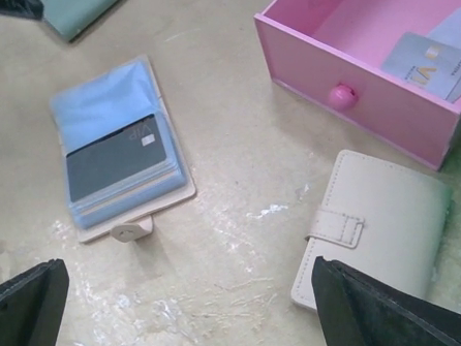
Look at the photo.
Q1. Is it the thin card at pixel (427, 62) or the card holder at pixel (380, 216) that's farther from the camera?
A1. the thin card

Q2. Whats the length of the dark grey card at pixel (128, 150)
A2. roughly 3.4 inches

